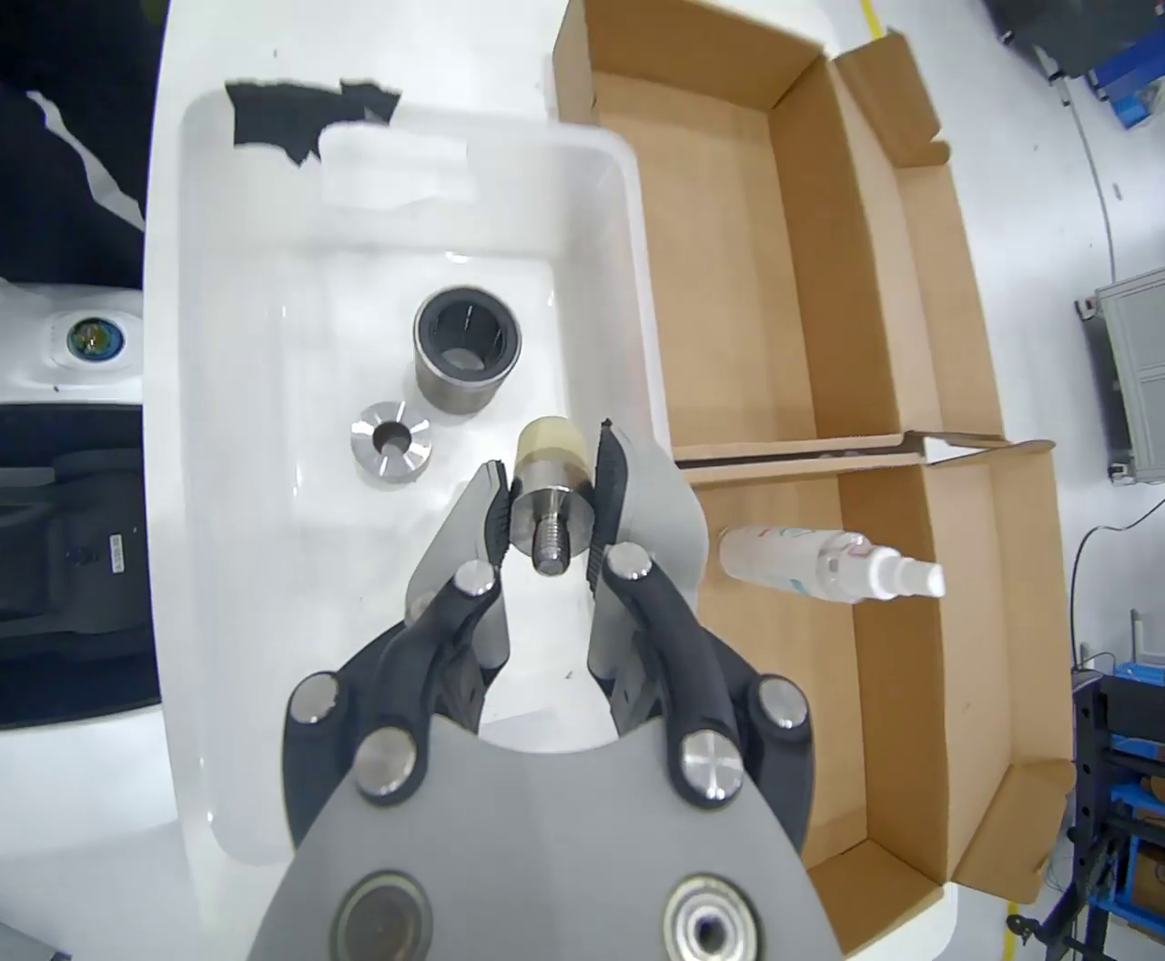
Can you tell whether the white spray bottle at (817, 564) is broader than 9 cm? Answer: No
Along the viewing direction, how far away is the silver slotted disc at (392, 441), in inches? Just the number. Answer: 8.6
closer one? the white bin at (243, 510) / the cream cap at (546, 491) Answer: cream cap
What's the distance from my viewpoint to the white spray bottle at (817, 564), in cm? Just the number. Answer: 23.2
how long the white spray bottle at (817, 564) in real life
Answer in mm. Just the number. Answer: 134
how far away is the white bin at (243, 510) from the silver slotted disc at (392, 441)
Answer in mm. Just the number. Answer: 90
